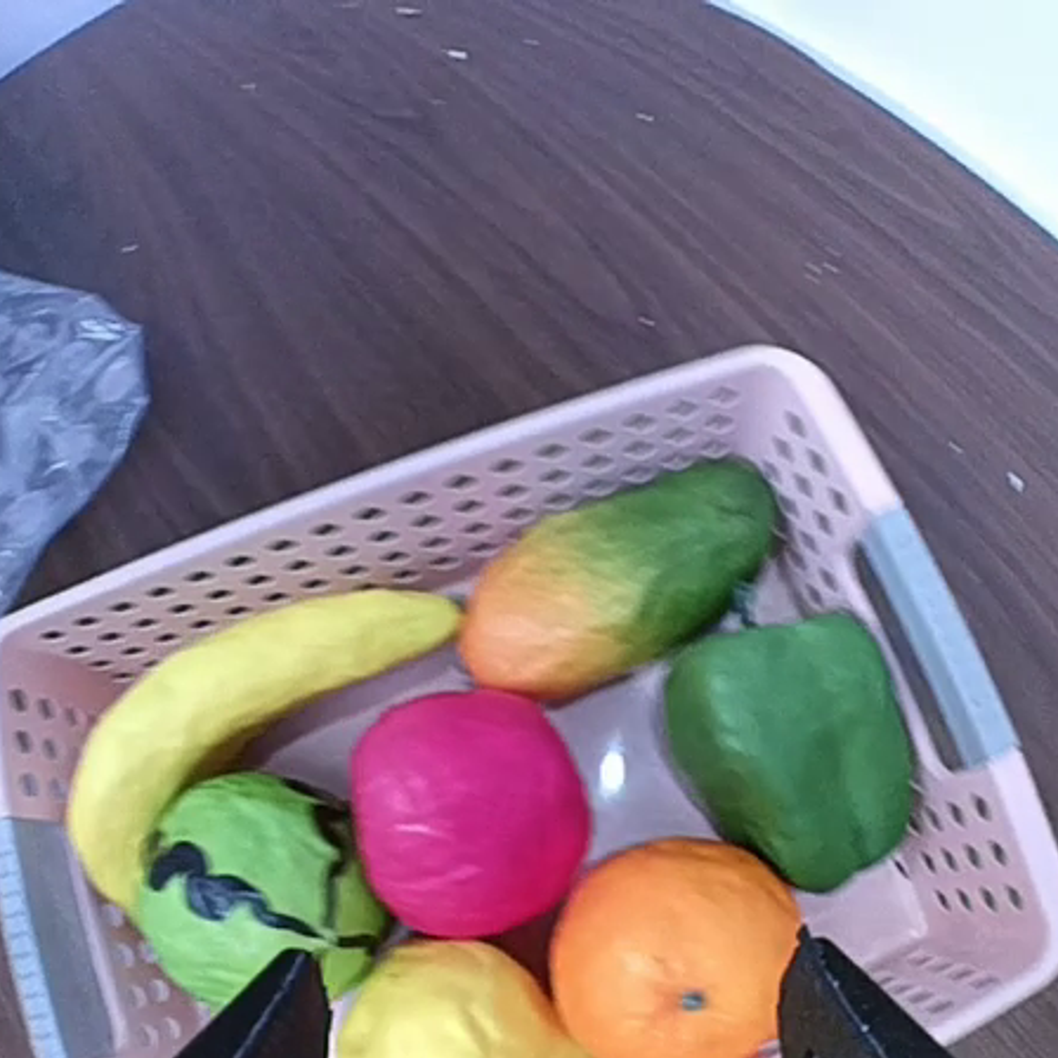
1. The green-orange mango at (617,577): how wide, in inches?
2.2 in
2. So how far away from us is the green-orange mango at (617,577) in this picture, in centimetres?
24.5 cm
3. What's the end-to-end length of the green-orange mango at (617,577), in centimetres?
11.6 cm
